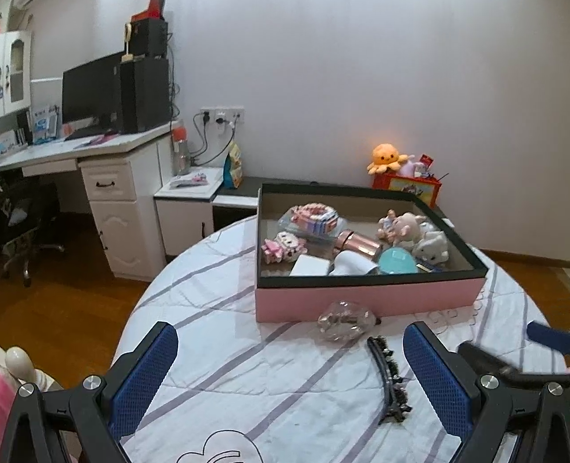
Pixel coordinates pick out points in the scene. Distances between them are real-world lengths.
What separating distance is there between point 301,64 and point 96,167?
3.557ft

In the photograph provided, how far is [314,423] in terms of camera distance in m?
0.173

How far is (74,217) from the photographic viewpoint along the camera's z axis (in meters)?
1.753

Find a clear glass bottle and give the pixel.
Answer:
(344,324)

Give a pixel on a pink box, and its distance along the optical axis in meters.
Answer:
(366, 299), 0.259 meters

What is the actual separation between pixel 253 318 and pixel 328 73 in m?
1.321

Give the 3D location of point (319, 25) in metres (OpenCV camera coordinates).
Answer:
(0.169, -1.039, 1.080)

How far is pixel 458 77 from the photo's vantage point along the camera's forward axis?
1113 mm

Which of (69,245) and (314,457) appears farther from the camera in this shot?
(69,245)

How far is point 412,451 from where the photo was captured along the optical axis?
144 mm

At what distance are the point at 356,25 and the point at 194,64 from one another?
865mm

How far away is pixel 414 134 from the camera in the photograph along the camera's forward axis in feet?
4.332

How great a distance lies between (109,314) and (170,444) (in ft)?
4.034

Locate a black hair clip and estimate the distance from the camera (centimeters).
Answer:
[388, 379], 20.1 centimeters

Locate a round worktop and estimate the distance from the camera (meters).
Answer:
[295,397], 0.193 meters

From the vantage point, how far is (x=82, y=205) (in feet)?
5.595

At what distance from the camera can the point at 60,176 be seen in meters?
1.580

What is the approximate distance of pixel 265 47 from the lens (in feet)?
3.808

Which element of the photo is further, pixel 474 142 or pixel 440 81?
pixel 474 142

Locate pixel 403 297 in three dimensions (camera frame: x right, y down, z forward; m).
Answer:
(0.125, 0.069, 0.264)

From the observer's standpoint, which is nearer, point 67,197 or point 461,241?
point 461,241
